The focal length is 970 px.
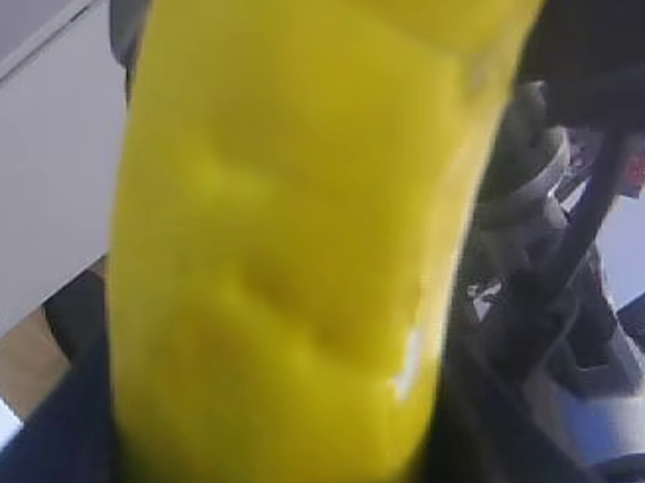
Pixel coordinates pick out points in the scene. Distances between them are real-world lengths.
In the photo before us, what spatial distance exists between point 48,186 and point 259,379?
6.074ft

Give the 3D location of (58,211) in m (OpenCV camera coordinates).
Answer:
(-0.523, -0.058, 1.896)

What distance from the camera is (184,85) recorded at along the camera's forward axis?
0.077 m

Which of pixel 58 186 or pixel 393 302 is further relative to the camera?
pixel 58 186

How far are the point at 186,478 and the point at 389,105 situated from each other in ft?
0.123

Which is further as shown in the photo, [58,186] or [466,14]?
[58,186]

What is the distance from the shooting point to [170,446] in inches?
3.41

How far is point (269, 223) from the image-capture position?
0.258 feet

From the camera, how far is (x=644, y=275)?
14.941ft

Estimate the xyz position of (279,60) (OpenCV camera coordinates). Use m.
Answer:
(-0.003, -0.014, 0.074)

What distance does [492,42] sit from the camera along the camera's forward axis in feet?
0.251

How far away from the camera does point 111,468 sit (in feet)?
0.305

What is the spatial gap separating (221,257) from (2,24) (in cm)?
179.3

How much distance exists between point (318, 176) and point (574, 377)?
0.314m

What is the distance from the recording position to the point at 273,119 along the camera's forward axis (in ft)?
0.249

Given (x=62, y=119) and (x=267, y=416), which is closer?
(x=267, y=416)

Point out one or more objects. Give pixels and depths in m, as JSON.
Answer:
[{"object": "yellow banana", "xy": [320, 140], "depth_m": 0.076}]

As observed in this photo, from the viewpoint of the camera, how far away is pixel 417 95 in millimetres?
76
